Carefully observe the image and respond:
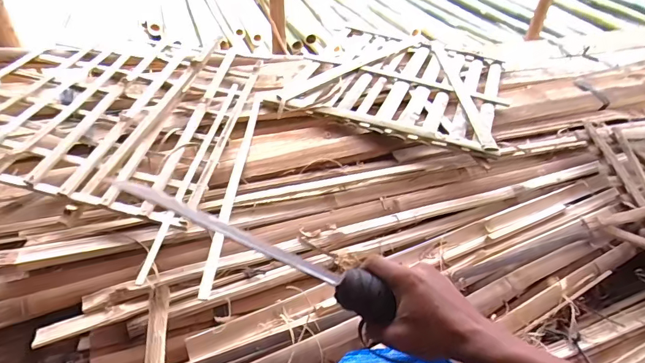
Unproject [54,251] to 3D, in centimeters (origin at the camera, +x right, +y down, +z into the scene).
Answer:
(-40.0, 10.5, 60.2)

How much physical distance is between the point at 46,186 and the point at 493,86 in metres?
0.930

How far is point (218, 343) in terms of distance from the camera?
56.5cm

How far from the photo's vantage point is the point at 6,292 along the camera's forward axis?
1.915 ft

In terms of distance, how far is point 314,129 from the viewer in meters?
0.837

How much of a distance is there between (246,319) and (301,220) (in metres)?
0.188

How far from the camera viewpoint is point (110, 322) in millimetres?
576

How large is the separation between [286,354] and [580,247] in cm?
55.1

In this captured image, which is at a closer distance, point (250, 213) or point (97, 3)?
point (250, 213)

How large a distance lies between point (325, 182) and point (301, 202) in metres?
0.070

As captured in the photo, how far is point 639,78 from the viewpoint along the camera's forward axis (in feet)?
3.368

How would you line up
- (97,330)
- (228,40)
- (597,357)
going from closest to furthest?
(97,330), (597,357), (228,40)

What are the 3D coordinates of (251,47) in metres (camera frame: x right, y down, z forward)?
(-0.333, -0.631, 1.900)

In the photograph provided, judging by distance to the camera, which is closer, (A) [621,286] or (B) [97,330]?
(B) [97,330]

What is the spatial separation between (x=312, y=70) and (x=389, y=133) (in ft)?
0.979

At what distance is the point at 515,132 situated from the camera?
882 millimetres

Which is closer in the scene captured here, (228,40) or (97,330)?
(97,330)

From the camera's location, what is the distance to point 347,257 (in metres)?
0.657

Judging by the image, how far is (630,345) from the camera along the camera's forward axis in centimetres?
64.2

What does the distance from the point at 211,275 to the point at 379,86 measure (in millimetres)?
582

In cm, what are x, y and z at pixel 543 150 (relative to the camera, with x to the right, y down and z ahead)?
(46.6, -6.5, 85.1)

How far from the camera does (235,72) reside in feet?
3.023

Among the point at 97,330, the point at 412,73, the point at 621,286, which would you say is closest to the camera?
the point at 97,330
